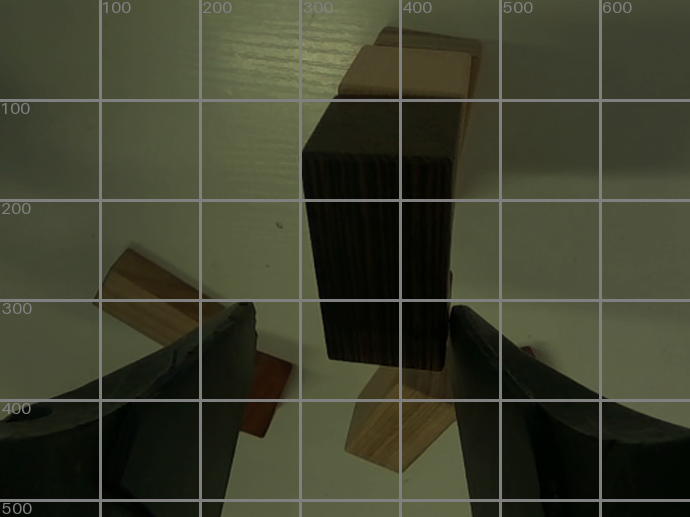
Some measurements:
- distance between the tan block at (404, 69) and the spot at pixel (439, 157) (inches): 1.6
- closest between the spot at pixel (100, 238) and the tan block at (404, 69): tan block at (404, 69)
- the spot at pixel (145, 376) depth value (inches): 3.8
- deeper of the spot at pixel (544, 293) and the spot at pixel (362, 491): spot at pixel (362, 491)
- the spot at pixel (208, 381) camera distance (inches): 4.4
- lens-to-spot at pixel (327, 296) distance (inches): 5.0
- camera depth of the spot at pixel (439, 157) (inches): 4.0
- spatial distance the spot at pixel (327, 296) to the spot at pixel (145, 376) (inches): 1.8
